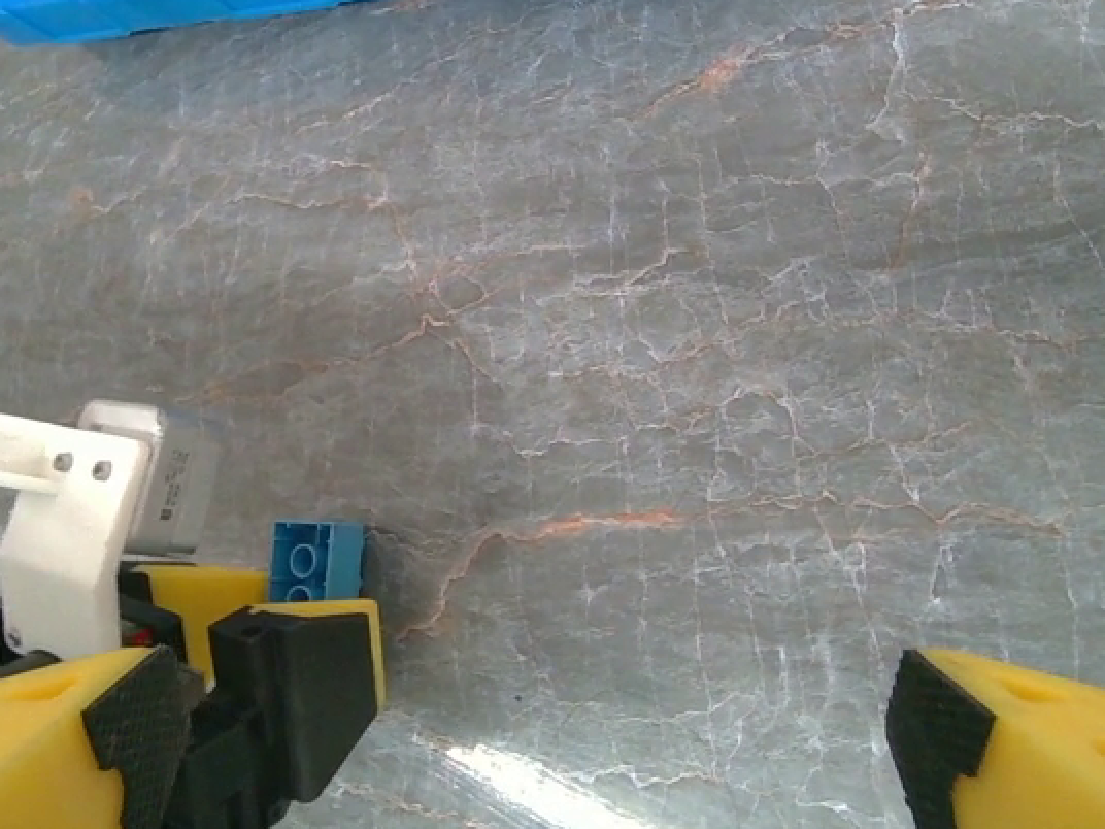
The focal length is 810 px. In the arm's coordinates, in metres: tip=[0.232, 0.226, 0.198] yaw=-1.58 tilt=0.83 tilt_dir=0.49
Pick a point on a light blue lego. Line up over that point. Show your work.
Light blue lego: pixel (314, 555)
Where the gripper would land: (810, 625)
Gap right in the picture ≈ -0.180 m
Gap up in the picture ≈ 0.025 m
Picture right, in the arm's axes = (cos(yaw), sin(yaw)) = (cos(-1.58), sin(-1.58)) = (-0.009, -1.000)
Picture up, in the arm's axes = (-sin(yaw), cos(yaw)) = (1.000, -0.009)
Move = gap right · picture right + gap up · picture up = -0.180 · (-0.009, -1.000) + 0.025 · (1.000, -0.009) = (0.027, 0.180) m
Goal = tip + move = (0.232, 0.226) + (0.027, 0.180) = (0.259, 0.406) m
Length of the move = √(0.027² + 0.180²) = 0.182 m
Lined up already (within 0.02 m)? 0.182 ≥ 0.02, so no
